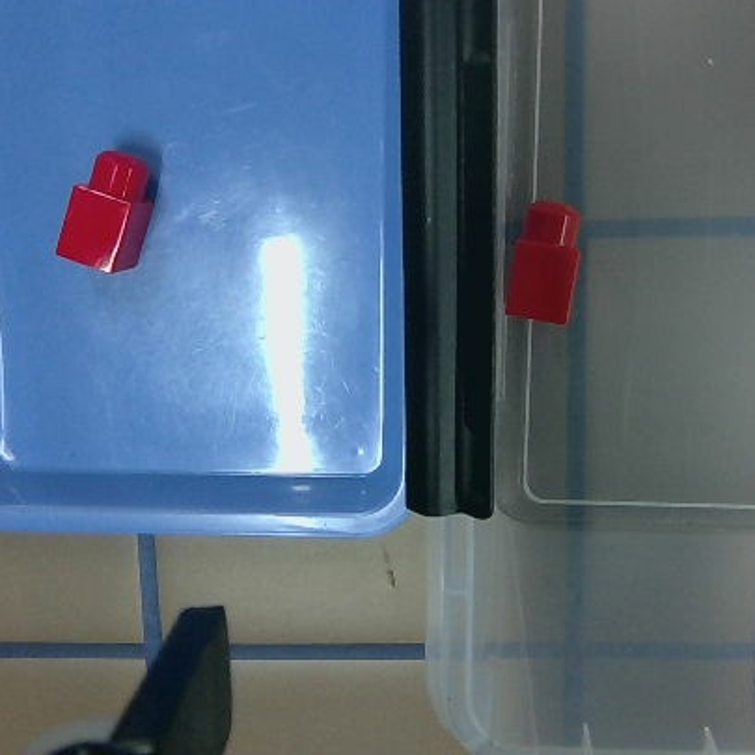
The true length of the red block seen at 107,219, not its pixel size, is 5.8 cm.
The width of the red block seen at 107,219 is 3.9 cm.
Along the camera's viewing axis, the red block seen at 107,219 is 42.3 cm out.
